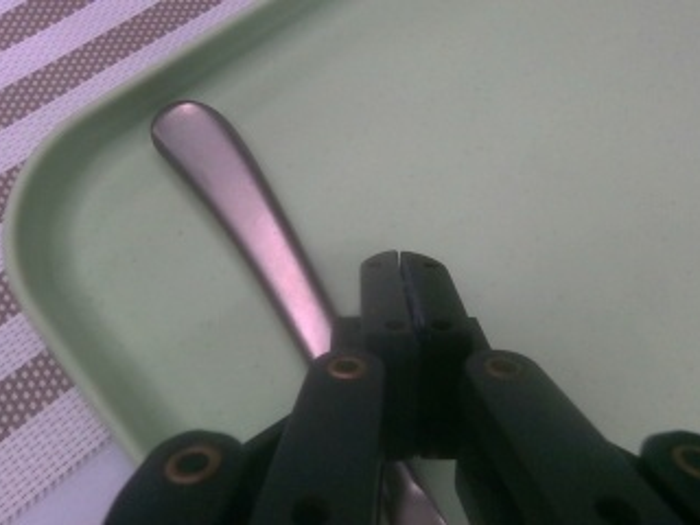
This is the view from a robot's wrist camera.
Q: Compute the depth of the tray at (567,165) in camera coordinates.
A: Approx. 0.130 m.
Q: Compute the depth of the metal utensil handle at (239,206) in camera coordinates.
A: Approx. 0.118 m.
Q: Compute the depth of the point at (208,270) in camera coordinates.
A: Approx. 0.115 m.
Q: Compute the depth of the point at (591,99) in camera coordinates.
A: Approx. 0.137 m.
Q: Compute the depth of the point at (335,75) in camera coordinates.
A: Approx. 0.132 m.
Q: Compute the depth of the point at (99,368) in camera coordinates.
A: Approx. 0.100 m.
